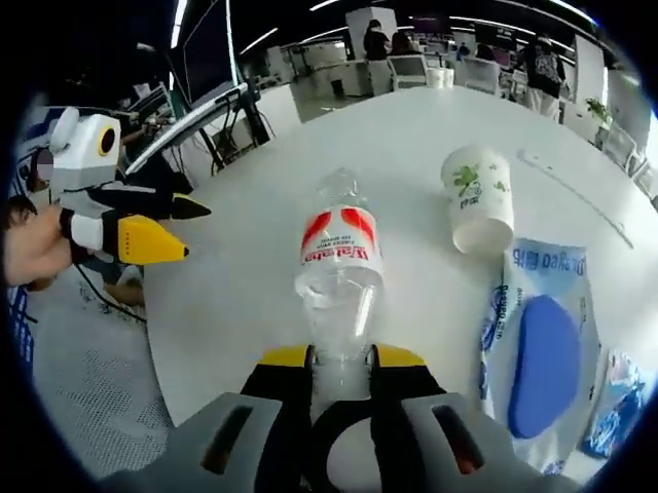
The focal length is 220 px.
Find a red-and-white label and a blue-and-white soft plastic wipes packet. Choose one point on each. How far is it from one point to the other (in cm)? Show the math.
Red-and-white label: pixel (339, 235), depth ≈ 12.6 cm
Blue-and-white soft plastic wipes packet: pixel (524, 281), depth ≈ 12.6 cm
Gap in the image plane ≈ 15.3 cm
Depth gap = 12.6 - 12.6 = 0.0 cm
Distance = sqrt(gap in the image plane^2 + depth gap^2) = sqrt(15.3^2 + 0.0^2) = 15.3 cm
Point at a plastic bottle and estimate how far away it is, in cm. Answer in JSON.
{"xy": [339, 282], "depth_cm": 11.8}
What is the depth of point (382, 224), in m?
0.205
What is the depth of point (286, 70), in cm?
367.3
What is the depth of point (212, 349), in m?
0.152
